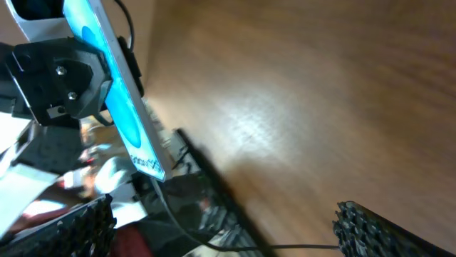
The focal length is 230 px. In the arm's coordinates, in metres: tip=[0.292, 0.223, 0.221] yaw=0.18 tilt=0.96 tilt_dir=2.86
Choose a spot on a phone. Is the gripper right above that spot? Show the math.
Phone: at (84, 13)
Going straight down, the gripper lands at: (402, 155)
Error right in the image ≈ -0.103 m
Error up in the image ≈ 0.105 m
Image right, in the arm's axes = (cos(yaw), sin(yaw)) = (cos(0.18), sin(0.18)) = (0.984, 0.179)
Image up, in the arm's axes = (-sin(yaw), cos(yaw)) = (-0.179, 0.984)
Move = error right * image right + error up * image up = -0.103 * (0.984, 0.179) + 0.105 * (-0.179, 0.984) = (-0.120, 0.085) m
Goal = tip + move = (0.292, 0.223) + (-0.120, 0.085) = (0.172, 0.308) m
Distance to move = sqrt((-0.120)^2 + 0.085^2) = 0.147 m
Lined up (within 0.02 m)? 0.147 >= 0.02, so no
